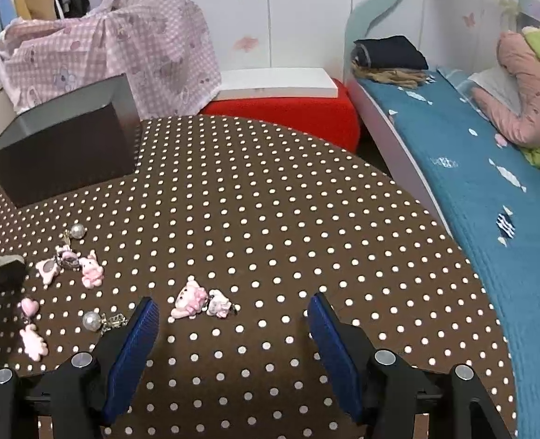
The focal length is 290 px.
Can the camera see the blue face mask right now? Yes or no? no
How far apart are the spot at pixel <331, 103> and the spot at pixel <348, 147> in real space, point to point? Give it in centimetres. 23.9
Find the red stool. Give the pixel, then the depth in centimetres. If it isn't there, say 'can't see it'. <291, 113>, 116.8 centimetres
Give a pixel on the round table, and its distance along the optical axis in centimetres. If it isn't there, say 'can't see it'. <282, 211>, 19.5 centimetres
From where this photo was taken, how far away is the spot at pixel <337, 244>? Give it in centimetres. 17.5
